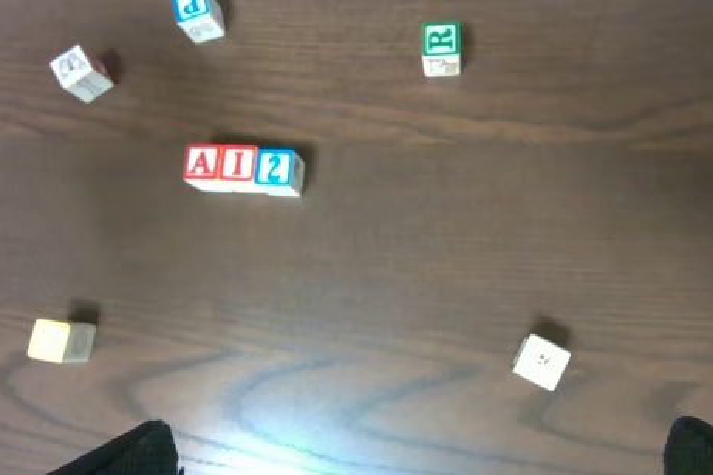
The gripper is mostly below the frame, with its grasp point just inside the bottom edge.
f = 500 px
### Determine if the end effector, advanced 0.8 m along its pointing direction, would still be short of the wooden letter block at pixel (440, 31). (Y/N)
N

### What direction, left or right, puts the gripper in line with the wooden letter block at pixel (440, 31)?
Right, as far as I can tell.

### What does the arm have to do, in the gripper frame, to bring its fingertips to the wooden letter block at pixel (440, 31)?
Go 0.019 m right, 0.082 m up and 0.364 m forward.

